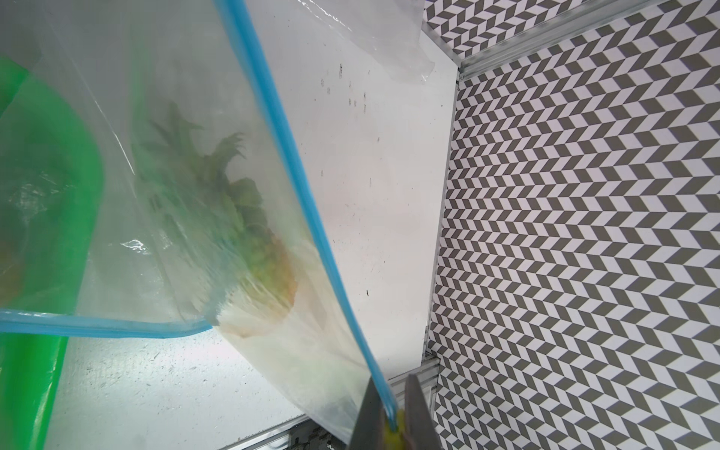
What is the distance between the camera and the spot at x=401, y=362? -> 0.603 meters
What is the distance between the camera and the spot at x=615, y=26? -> 0.442 meters
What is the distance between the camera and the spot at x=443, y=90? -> 0.593 meters
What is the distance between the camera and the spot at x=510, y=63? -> 0.573 meters
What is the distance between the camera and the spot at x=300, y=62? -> 0.369 meters
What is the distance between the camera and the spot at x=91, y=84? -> 0.220 meters
